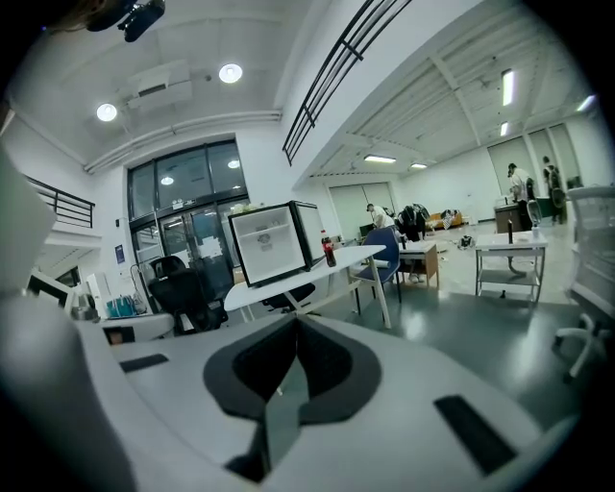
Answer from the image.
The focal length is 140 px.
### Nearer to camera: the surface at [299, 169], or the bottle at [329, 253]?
bottle at [329, 253]

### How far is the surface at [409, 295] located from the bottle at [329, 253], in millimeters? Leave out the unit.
1329

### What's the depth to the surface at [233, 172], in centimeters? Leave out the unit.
345.8

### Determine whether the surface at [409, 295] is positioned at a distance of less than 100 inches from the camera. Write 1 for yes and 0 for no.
1

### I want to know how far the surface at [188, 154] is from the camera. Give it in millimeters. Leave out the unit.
3080

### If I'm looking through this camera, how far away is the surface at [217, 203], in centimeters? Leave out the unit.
333.5

